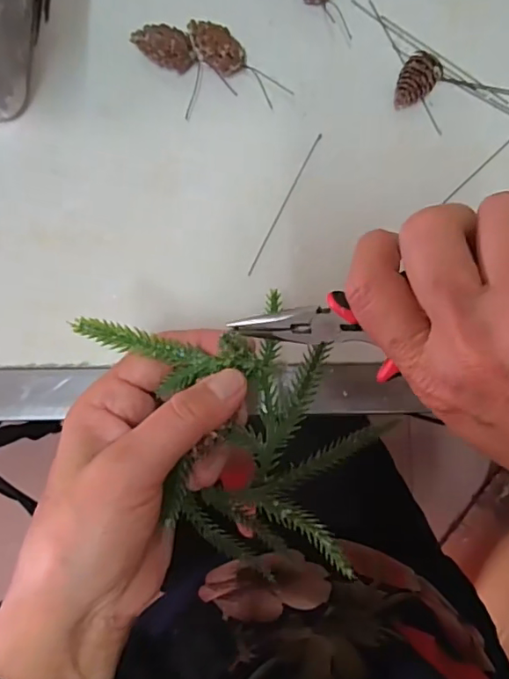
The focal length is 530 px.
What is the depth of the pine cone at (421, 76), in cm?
33.3
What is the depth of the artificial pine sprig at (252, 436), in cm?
22.8
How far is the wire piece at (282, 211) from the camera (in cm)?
32.4
